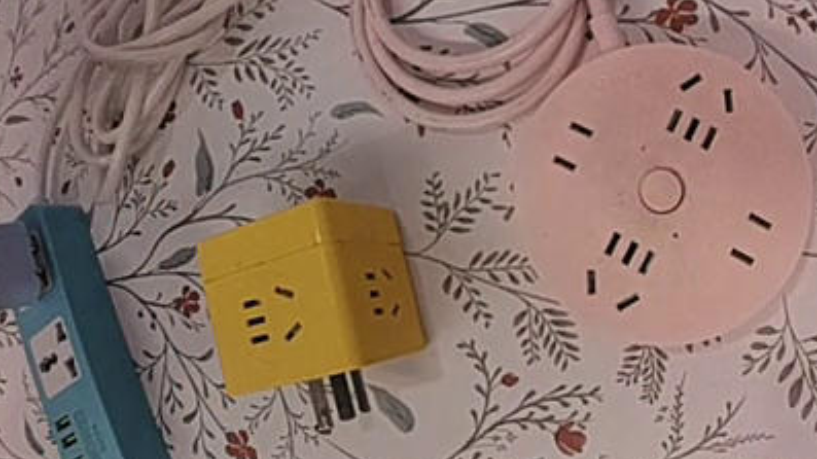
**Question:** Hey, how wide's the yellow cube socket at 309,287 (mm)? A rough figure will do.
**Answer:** Approximately 77 millimetres.

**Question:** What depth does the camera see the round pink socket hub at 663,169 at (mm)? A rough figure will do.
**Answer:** I'd say 217 millimetres.

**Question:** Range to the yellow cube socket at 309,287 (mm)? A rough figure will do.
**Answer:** The yellow cube socket at 309,287 sits about 230 millimetres away.

